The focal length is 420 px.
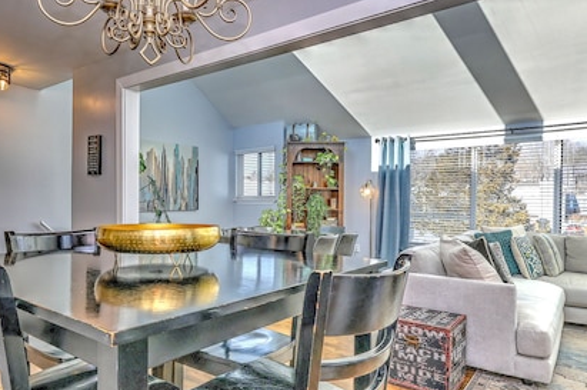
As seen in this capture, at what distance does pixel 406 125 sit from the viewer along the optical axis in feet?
19.3

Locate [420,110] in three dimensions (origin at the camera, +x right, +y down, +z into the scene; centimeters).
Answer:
(155, -103, 553)

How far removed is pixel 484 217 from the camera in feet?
18.8

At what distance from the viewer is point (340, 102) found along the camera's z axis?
559 cm

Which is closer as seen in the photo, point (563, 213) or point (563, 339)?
point (563, 339)

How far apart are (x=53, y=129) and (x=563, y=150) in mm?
6041

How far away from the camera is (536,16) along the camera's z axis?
3765mm

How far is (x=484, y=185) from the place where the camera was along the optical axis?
18.9 ft

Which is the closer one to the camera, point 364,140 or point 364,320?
point 364,320

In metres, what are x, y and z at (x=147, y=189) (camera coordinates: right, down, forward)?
(-1.91, -0.07, 5.40)

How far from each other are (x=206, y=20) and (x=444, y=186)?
4.15 metres

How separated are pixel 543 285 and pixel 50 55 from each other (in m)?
4.69

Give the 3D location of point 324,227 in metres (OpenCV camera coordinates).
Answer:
(0.38, 0.43, 5.48)

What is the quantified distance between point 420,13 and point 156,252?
1784mm

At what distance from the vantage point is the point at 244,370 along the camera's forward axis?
3.86 ft

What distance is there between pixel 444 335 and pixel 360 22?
178cm

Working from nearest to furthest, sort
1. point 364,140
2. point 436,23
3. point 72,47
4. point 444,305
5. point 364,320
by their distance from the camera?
point 364,320, point 444,305, point 72,47, point 436,23, point 364,140

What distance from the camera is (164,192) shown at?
5577 millimetres

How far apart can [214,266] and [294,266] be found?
266 millimetres

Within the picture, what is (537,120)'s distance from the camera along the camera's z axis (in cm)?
535

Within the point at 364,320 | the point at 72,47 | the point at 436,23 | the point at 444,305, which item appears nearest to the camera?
the point at 364,320

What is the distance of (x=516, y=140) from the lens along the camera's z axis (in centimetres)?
557

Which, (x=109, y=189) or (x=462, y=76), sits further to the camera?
(x=462, y=76)
